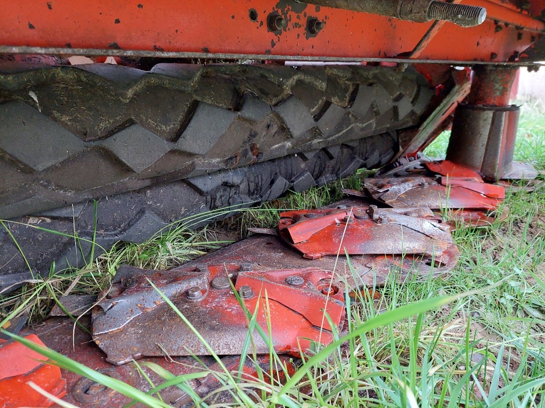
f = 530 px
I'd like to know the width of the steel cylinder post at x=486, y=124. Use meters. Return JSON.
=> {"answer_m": 0.18}
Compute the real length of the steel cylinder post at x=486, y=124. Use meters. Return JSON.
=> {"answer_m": 0.31}
